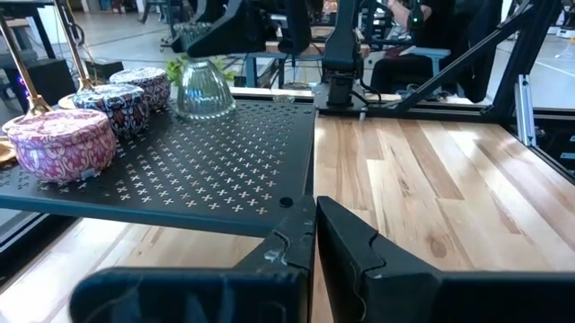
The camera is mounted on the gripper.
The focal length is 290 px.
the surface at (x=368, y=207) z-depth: 16.2 inches.
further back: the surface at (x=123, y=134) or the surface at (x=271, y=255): The surface at (x=123, y=134).
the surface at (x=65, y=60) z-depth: 105.3 inches.
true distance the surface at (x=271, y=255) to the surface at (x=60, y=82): 135.8 inches.
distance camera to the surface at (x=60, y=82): 105.1 inches.
